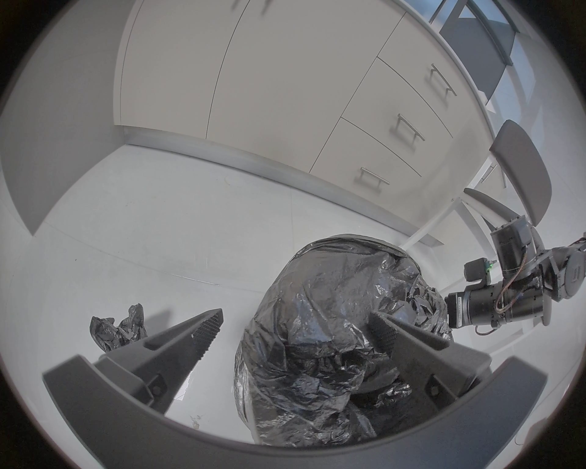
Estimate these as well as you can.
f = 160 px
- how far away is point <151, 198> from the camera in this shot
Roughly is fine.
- Point <151, 198> has a depth from the camera of 34 cm.
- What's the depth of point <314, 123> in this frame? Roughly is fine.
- The distance from the camera to point <314, 123> is 42 cm.
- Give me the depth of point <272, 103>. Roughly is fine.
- The estimated depth of point <272, 103> from the camera is 37 cm.
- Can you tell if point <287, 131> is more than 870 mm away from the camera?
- No.
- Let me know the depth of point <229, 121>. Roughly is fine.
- From the lens, point <229, 121> is about 40 cm away.
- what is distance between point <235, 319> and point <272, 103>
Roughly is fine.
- In the real scene, point <235, 319> and point <272, 103> are separated by 55 cm, point to point.
